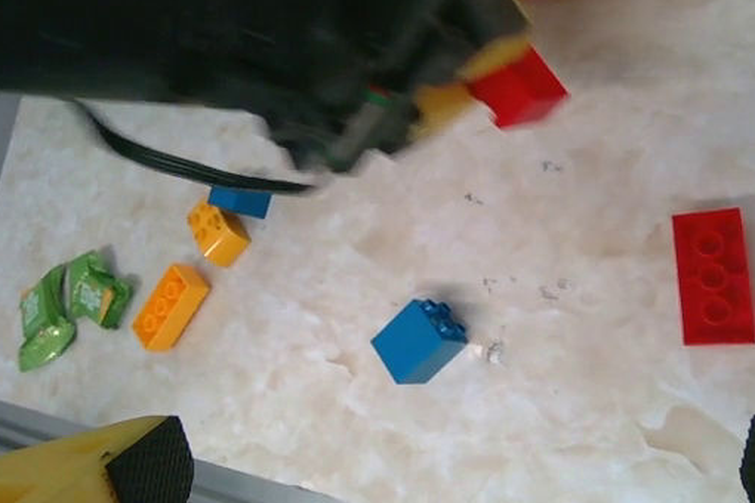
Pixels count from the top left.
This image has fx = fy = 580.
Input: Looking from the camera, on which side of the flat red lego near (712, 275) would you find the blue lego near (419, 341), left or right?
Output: Left.
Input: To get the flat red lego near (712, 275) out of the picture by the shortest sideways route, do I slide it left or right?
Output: Right.
